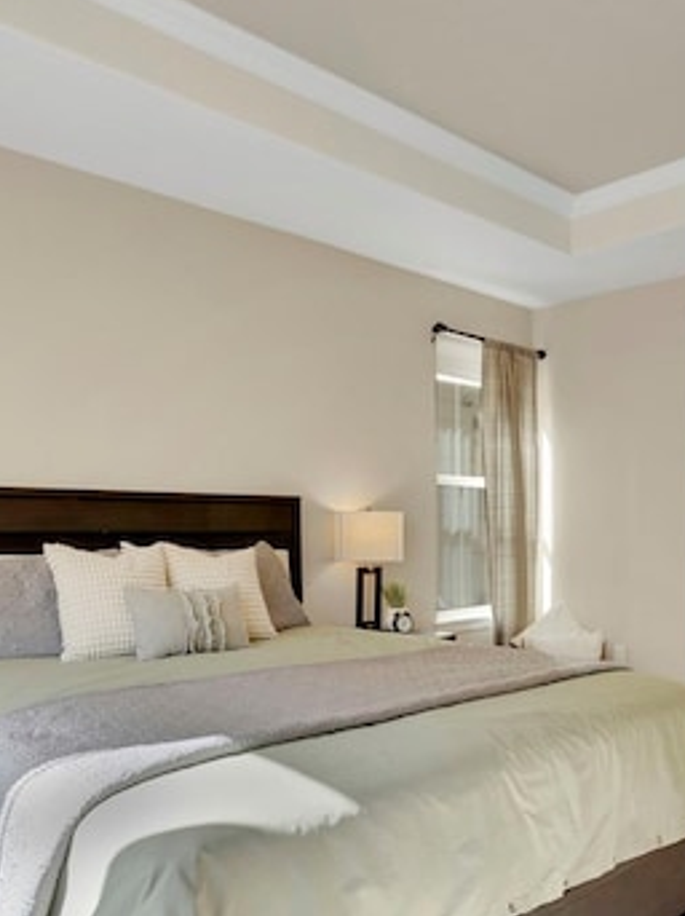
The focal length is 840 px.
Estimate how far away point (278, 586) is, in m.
3.677
